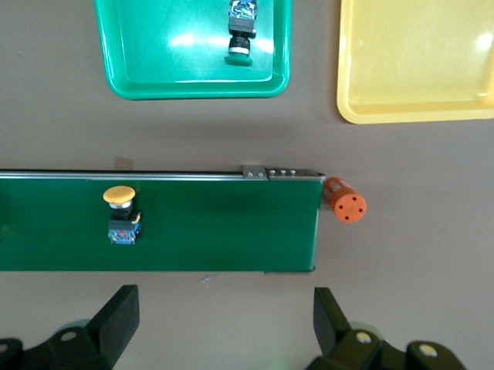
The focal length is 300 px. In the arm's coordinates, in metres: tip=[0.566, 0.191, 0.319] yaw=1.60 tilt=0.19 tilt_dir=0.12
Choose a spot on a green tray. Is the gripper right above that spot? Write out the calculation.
Green tray: pixel (165, 46)
Where the gripper would land: (236, 162)
Error right in the image: about -0.096 m
Error up in the image: about 0.171 m
Image right, in the arm's axes = (cos(yaw), sin(yaw)) = (cos(1.60), sin(1.60)) = (-0.029, 1.000)
Image up, in the arm's axes = (-sin(yaw), cos(yaw)) = (-1.000, -0.029)
Move = error right * image right + error up * image up = -0.096 * (-0.029, 1.000) + 0.171 * (-1.000, -0.029) = (-0.168, -0.101) m
New position = tip + move = (0.566, 0.191) + (-0.168, -0.101) = (0.398, 0.090) m
Length of the move = sqrt((-0.168)^2 + (-0.101)^2) = 0.196 m
Lined up (within 0.02 m)? 0.196 >= 0.02, so no
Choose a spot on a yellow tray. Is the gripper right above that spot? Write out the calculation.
Yellow tray: pixel (415, 62)
Where the gripper would land: (236, 162)
Error right in the image: about 0.263 m
Error up in the image: about 0.149 m
Image right, in the arm's axes = (cos(yaw), sin(yaw)) = (cos(1.60), sin(1.60)) = (-0.029, 1.000)
Image up, in the arm's axes = (-sin(yaw), cos(yaw)) = (-1.000, -0.029)
Move = error right * image right + error up * image up = 0.263 * (-0.029, 1.000) + 0.149 * (-1.000, -0.029) = (-0.157, 0.259) m
New position = tip + move = (0.566, 0.191) + (-0.157, 0.259) = (0.409, 0.450) m
Length of the move = sqrt((-0.157)^2 + 0.259^2) = 0.303 m
Lined up (within 0.02 m)? 0.303 >= 0.02, so no
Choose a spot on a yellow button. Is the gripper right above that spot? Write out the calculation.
Yellow button: pixel (120, 194)
Where the gripper would land: (236, 162)
Error right in the image: about -0.155 m
Error up in the image: about -0.022 m
Image right, in the arm's axes = (cos(yaw), sin(yaw)) = (cos(1.60), sin(1.60)) = (-0.029, 1.000)
Image up, in the arm's axes = (-sin(yaw), cos(yaw)) = (-1.000, -0.029)
Move = error right * image right + error up * image up = -0.155 * (-0.029, 1.000) + (-0.022) * (-1.000, -0.029) = (0.026, -0.154) m
New position = tip + move = (0.566, 0.191) + (0.026, -0.154) = (0.592, 0.037) m
Length of the move = sqrt(0.026^2 + (-0.154)^2) = 0.156 m
Lined up (within 0.02 m)? 0.156 >= 0.02, so no
